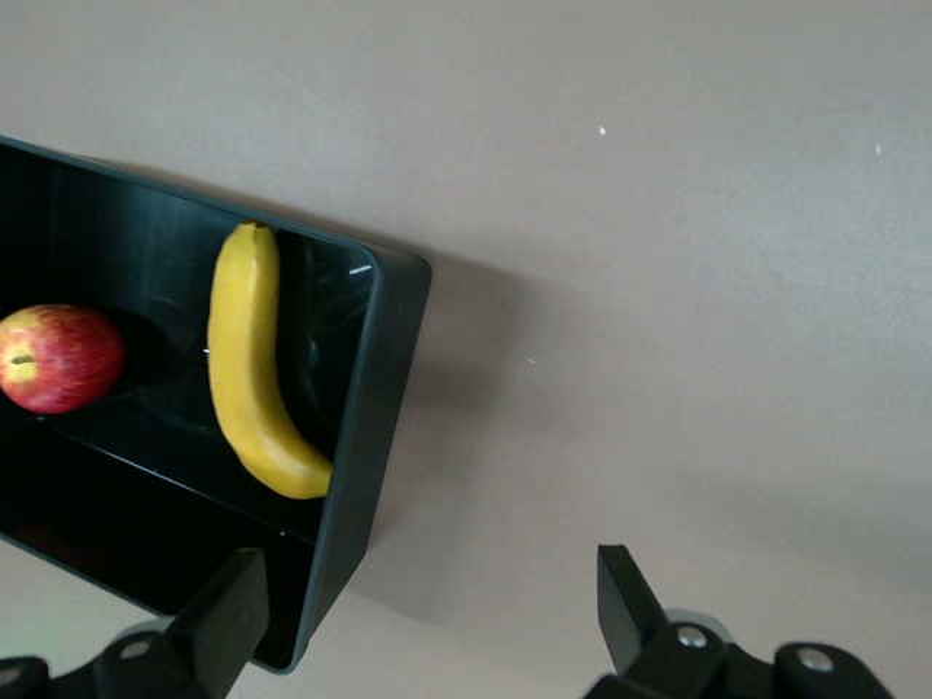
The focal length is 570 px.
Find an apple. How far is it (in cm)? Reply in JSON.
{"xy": [63, 350], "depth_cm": 37.3}
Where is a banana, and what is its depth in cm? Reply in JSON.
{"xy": [257, 425], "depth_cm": 35.8}
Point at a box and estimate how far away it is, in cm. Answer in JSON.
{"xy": [127, 488], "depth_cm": 41.5}
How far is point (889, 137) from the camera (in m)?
0.274
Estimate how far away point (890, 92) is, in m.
0.271
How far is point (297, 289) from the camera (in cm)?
37.8
